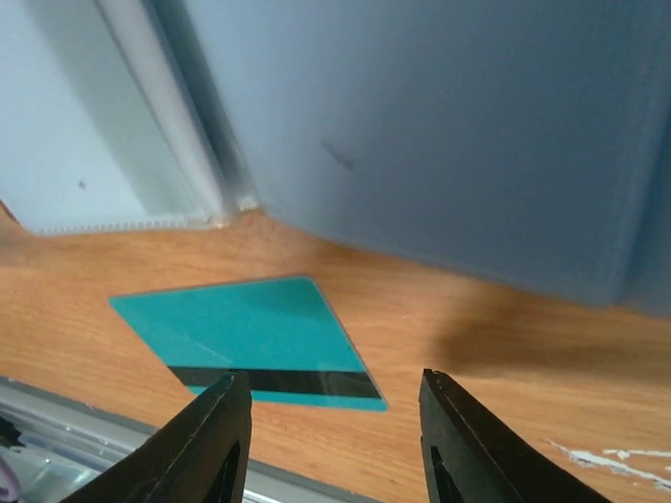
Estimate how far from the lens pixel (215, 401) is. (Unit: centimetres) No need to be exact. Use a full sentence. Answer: The depth of pixel (215, 401) is 8 centimetres.
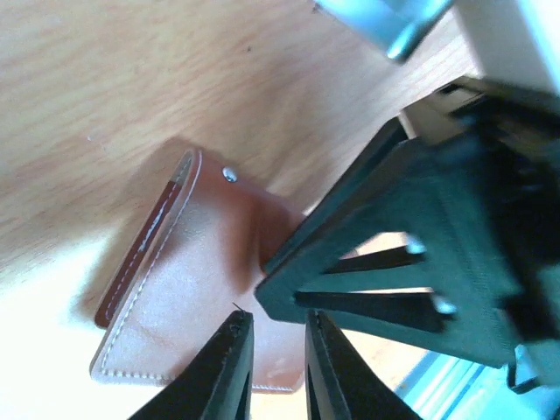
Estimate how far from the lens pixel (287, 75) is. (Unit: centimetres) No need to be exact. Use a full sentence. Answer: The depth of pixel (287, 75) is 14 centimetres.
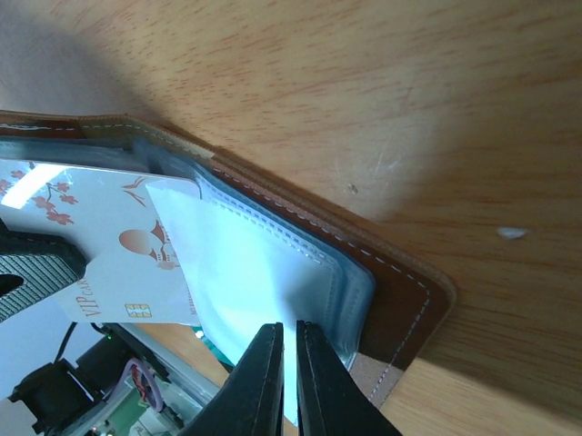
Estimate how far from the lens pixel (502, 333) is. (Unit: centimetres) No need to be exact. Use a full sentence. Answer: The depth of pixel (502, 333) is 6 centimetres.
